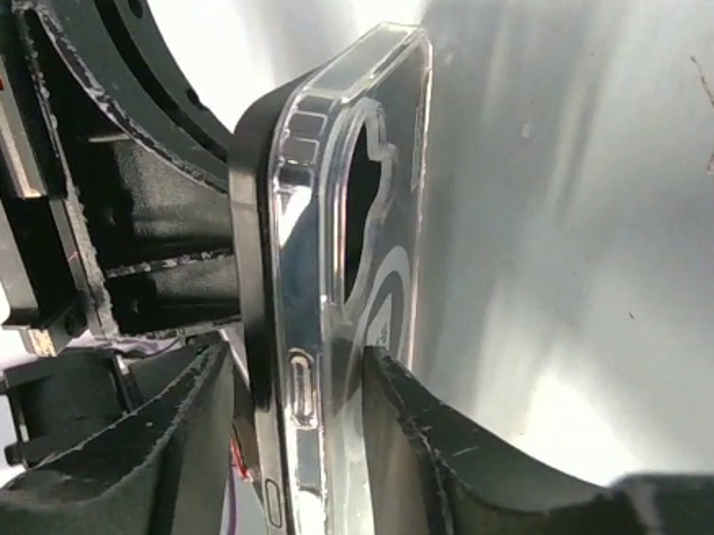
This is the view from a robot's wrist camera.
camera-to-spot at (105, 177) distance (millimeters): 178
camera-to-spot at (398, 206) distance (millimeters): 147
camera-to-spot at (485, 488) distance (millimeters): 71
